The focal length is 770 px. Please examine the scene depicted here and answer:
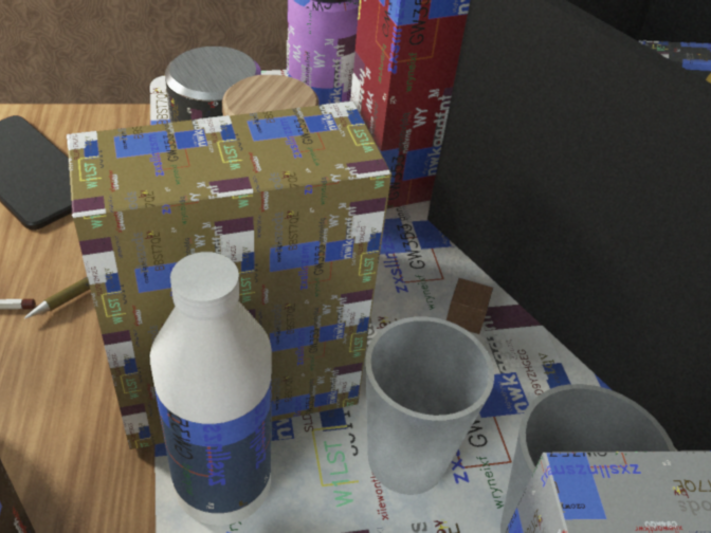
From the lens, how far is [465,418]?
1.323 ft

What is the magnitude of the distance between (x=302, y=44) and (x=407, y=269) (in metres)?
0.220

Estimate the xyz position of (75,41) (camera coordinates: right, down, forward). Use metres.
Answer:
(-0.357, -0.287, 0.968)

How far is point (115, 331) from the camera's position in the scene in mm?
397

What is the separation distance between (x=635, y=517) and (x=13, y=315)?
1.432 feet

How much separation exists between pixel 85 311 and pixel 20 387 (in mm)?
74

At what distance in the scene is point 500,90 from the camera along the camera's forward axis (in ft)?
1.709

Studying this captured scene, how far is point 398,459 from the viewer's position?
43.9 centimetres

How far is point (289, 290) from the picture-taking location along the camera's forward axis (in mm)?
414

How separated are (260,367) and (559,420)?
0.172 metres

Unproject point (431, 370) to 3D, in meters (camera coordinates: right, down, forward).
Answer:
(0.045, 0.062, 0.467)

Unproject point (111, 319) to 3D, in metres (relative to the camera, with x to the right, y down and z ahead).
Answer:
(-0.125, 0.027, 0.390)

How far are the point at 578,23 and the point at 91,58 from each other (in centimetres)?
72.6

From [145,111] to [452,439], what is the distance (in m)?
0.469

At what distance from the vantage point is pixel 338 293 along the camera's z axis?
427 mm

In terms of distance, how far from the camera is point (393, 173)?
2.062 ft

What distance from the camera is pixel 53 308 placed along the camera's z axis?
545mm

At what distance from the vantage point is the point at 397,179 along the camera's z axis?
635 mm
